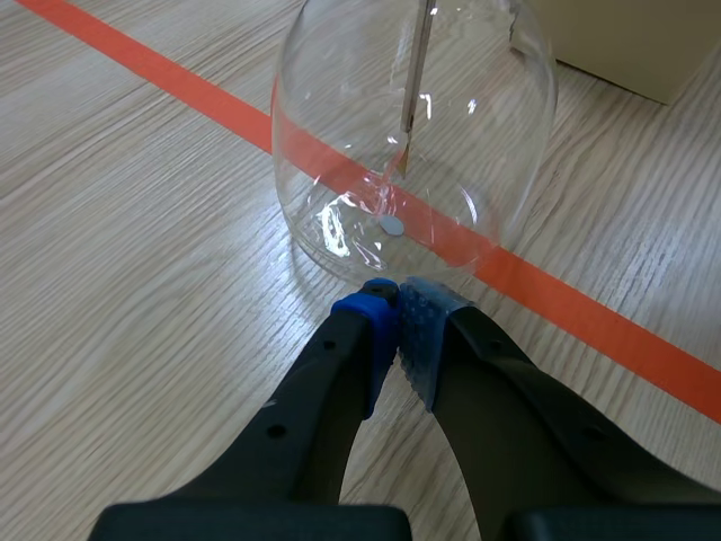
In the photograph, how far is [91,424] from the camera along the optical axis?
147 mm

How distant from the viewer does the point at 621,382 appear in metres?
0.16

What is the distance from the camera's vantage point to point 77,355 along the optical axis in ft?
0.52

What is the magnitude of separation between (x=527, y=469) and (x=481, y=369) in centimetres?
2.4

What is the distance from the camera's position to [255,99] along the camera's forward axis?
23.3 cm

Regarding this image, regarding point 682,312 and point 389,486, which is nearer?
point 389,486

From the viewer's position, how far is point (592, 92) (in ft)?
0.80

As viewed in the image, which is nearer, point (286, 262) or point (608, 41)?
point (286, 262)

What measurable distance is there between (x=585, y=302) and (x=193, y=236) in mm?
163

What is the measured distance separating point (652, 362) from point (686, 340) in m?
0.02

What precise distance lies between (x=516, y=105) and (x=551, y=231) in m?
0.08

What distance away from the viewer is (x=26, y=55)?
0.813ft

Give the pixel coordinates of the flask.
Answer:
(417, 135)

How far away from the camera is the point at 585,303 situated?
0.17 meters

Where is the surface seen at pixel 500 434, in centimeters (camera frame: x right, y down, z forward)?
(3.1, 3.5, 9.9)

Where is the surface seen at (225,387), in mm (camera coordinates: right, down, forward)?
(-48, 37, 155)

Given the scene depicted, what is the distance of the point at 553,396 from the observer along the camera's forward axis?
0.295 feet

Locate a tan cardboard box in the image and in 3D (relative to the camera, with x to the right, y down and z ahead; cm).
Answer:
(631, 45), at (14.1, -12.4, 23.1)

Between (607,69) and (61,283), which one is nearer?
(61,283)
